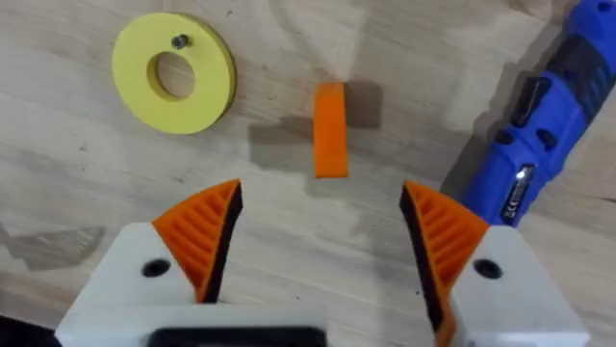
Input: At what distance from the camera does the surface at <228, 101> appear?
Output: 27.6 cm
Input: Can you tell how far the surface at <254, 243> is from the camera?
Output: 34.0 cm
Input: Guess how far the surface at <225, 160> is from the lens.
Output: 30.6 cm
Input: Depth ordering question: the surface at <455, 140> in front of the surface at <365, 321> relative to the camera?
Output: Yes
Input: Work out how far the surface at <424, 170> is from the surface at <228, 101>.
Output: 17.2 cm
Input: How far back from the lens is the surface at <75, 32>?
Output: 26.9 cm
